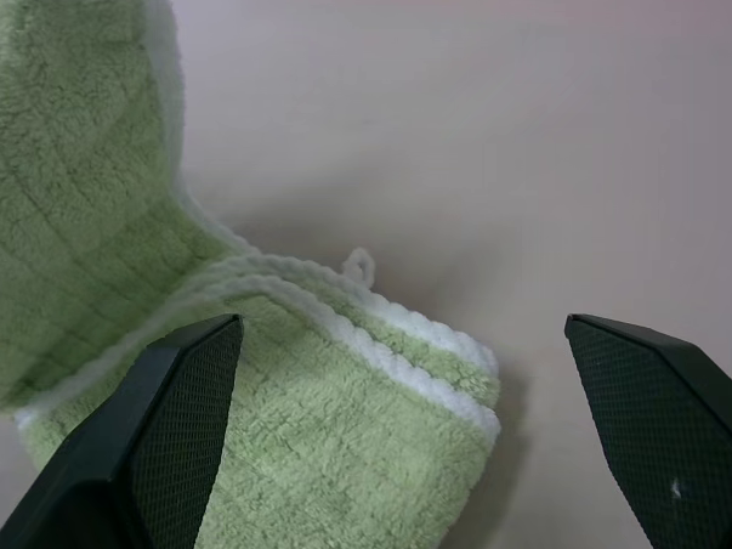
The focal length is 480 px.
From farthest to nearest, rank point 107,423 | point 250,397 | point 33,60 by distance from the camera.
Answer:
1. point 250,397
2. point 33,60
3. point 107,423

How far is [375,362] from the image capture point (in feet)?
0.54

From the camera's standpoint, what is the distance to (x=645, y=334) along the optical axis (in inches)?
3.25

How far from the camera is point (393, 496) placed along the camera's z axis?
5.35 inches

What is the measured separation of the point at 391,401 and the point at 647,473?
88 mm

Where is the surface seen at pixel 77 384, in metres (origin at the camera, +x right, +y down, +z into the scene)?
(-0.101, 0.038, 0.163)

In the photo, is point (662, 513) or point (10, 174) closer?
point (662, 513)

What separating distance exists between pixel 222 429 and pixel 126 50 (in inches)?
4.10

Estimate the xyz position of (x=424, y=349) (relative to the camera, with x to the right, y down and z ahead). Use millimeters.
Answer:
(20, 26, 167)

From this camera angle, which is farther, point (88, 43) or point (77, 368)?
point (77, 368)

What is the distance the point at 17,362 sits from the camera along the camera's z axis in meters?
0.15

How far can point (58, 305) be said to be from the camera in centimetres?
15.5

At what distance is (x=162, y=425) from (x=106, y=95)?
10.3 centimetres

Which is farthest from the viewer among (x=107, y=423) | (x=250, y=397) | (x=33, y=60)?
(x=250, y=397)

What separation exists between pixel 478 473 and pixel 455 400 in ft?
0.07

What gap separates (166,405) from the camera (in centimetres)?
6.4

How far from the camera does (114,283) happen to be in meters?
0.17

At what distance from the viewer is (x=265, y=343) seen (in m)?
0.17

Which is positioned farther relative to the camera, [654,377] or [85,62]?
[85,62]

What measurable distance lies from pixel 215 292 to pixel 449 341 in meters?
0.09

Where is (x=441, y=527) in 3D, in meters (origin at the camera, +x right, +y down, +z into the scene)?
(0.021, 0.071, 0.133)

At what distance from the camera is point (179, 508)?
0.07m
